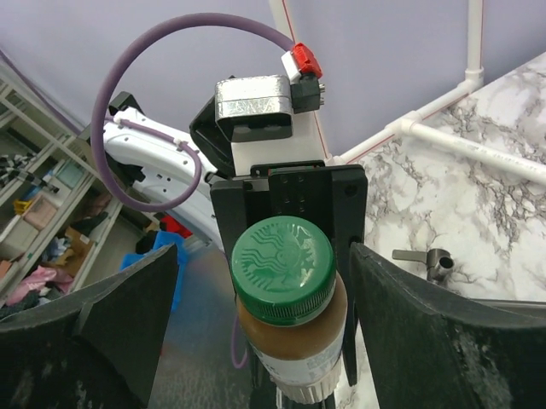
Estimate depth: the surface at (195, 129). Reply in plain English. Looking through the camera, the surface at (195, 129) is about 277 mm away.
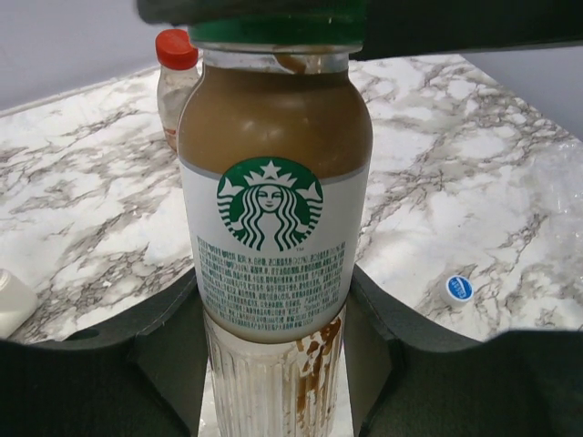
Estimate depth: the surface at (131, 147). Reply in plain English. Looking through the camera, the surface at (131, 147) is about 460 mm away.
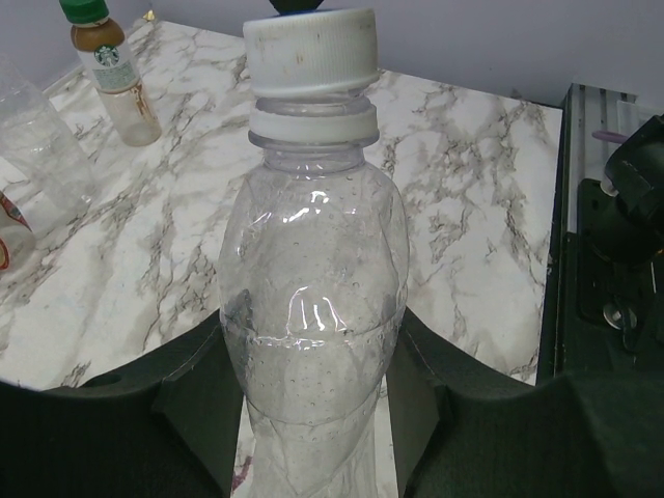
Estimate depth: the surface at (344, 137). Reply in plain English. Looking through the camera, the surface at (344, 137) is about 90 mm away.
